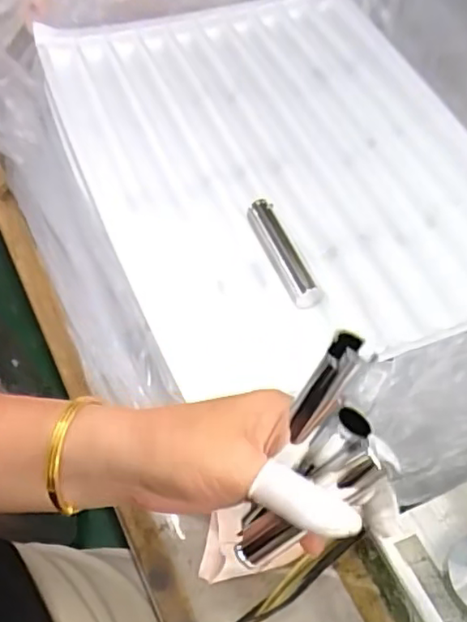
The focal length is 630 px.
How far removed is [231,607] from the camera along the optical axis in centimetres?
37.9

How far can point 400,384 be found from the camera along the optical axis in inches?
15.22

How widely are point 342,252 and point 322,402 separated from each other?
0.815 ft

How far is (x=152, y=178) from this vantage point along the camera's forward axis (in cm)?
51.3

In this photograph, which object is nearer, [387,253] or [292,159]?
[387,253]

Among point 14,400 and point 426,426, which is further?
point 426,426

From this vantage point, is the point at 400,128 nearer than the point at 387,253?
No

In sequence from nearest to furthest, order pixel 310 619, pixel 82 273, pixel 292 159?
pixel 310 619 → pixel 82 273 → pixel 292 159

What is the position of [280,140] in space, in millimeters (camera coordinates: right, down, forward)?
(41, -141, 564)

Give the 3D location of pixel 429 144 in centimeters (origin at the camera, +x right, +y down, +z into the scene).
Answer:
(16.2, -13.4, 54.2)

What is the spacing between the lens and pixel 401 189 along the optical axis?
52.5cm

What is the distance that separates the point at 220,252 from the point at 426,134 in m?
0.207

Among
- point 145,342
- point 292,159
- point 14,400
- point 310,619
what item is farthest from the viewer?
point 292,159

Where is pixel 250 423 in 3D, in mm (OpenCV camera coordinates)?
(8, 52, 279)

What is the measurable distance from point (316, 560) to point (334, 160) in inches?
13.31

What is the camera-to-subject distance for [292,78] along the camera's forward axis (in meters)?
0.620

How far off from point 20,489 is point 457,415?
26.4 centimetres

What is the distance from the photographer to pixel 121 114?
0.559 metres

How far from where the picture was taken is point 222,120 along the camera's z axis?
1.898 feet

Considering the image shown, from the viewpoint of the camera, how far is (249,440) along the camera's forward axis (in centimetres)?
27.3

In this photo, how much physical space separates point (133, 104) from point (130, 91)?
19 millimetres

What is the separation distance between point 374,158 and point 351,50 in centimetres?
15.7

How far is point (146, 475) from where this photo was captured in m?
0.276
